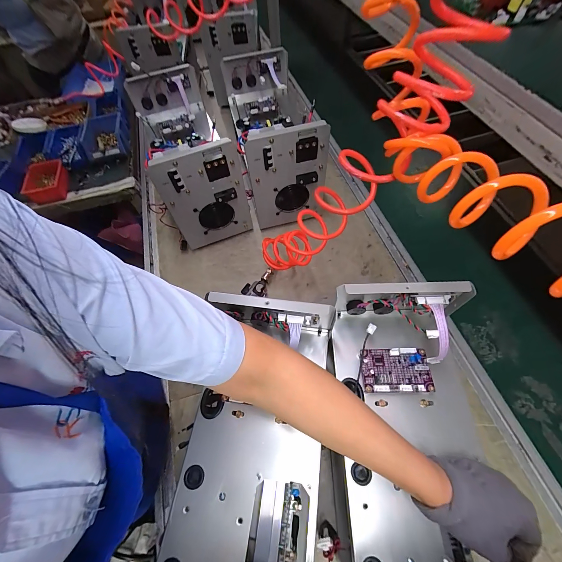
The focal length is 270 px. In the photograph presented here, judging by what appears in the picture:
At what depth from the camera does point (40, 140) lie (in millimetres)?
917

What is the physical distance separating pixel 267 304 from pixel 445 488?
10.46 inches

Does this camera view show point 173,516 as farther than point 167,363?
Yes

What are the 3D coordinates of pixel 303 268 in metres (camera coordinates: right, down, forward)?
(0.060, -0.033, 0.694)

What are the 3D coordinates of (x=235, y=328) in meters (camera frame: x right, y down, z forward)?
(-0.043, 0.046, 0.256)

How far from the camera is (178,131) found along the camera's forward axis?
2.299ft

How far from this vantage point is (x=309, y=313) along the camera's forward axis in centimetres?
33.9

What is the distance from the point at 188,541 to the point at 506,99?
705 mm

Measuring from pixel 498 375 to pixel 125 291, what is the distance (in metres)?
0.691

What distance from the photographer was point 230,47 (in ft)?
3.028

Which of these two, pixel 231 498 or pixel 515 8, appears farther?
pixel 515 8

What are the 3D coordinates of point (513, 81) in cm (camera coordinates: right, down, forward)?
(30.7, -26.4, 35.3)

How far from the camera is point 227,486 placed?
1.121 feet

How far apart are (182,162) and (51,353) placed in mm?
447

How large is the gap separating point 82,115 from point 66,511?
4.198 feet

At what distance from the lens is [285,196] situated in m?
0.673

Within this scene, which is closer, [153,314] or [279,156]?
[153,314]

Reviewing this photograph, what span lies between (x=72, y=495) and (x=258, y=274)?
560mm

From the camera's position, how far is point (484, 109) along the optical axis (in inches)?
15.79

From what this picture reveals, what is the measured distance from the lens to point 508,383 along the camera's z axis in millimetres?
542

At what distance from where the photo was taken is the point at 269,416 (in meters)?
0.380

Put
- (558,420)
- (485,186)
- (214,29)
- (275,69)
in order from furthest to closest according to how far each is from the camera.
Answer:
(214,29)
(275,69)
(558,420)
(485,186)

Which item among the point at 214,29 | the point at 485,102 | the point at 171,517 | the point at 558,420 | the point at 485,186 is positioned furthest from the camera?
the point at 214,29
